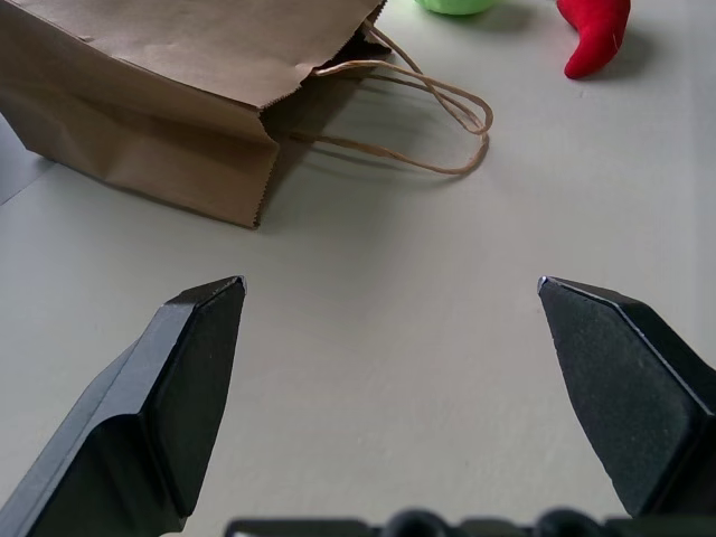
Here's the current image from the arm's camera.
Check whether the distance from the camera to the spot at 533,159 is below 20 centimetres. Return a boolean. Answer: false
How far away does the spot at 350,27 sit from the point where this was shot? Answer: 23.9 centimetres
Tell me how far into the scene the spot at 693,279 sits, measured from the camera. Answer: 19.8 centimetres
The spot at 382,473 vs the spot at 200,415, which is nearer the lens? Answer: the spot at 200,415
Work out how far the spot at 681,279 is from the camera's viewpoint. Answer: 19.8 centimetres
